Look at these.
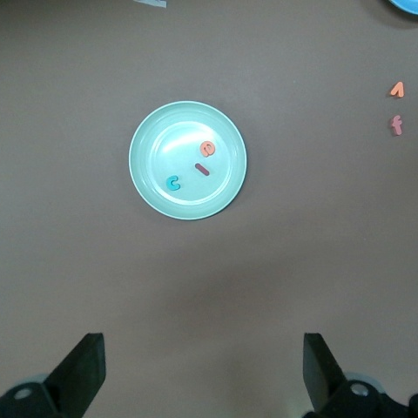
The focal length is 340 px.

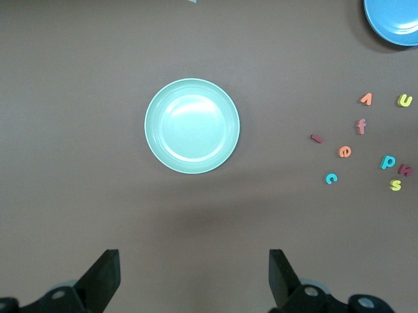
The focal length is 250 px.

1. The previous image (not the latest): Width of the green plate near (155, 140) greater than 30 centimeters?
no
